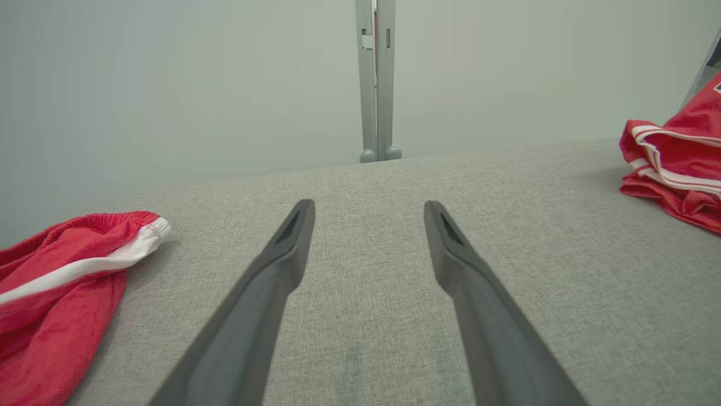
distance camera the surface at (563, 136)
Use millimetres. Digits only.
778
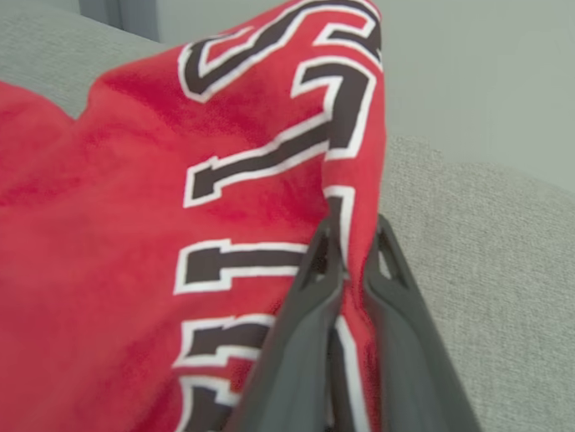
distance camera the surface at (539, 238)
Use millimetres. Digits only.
245
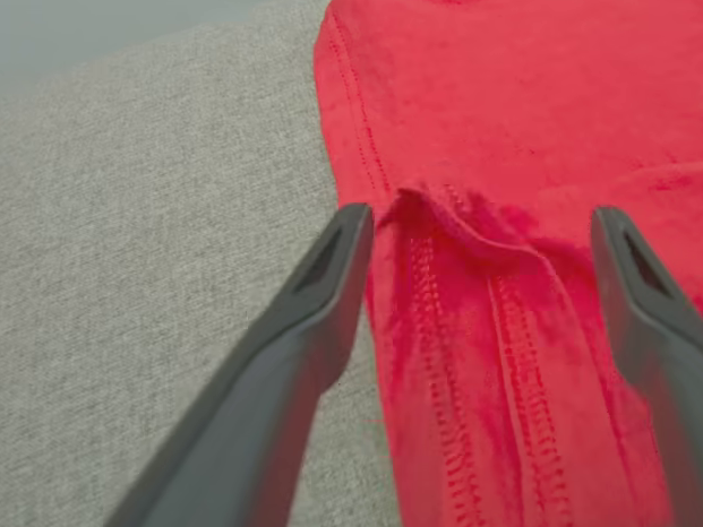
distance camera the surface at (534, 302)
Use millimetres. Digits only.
135
